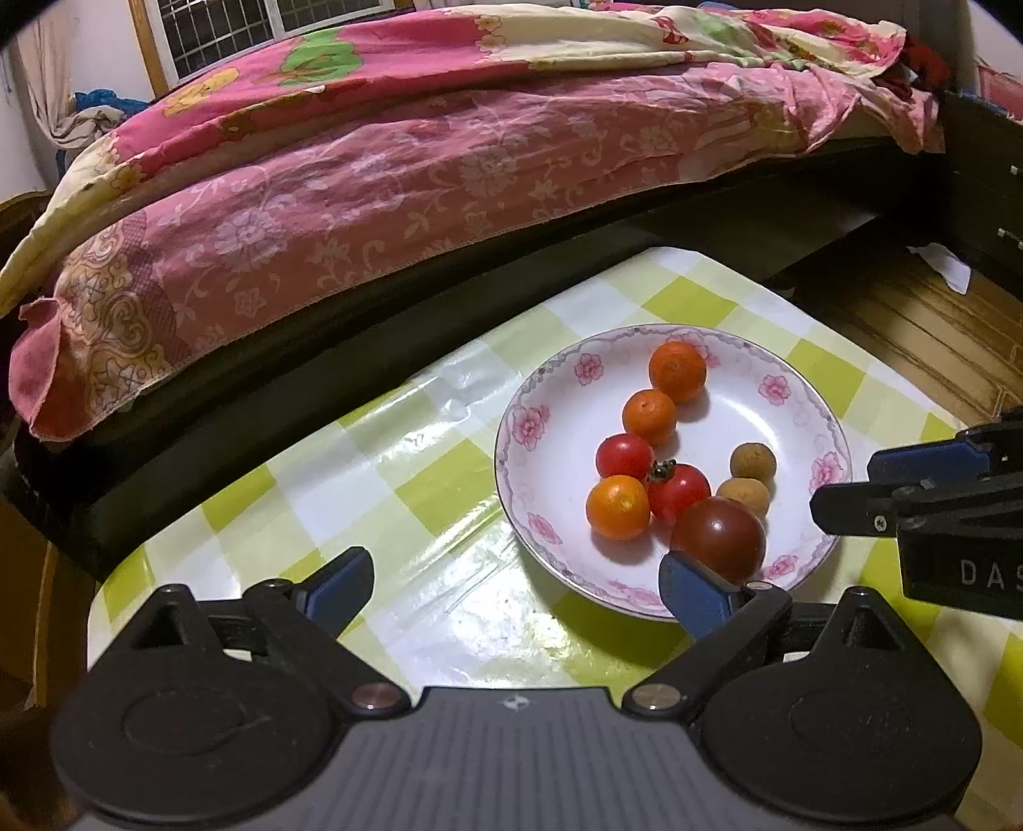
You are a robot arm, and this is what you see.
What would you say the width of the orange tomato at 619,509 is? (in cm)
About 2.9 cm
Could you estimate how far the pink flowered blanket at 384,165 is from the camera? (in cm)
About 26.4 cm
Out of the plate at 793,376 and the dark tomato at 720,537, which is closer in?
The dark tomato
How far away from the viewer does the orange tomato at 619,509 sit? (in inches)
About 8.2 in
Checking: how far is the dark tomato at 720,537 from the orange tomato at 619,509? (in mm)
About 49 mm
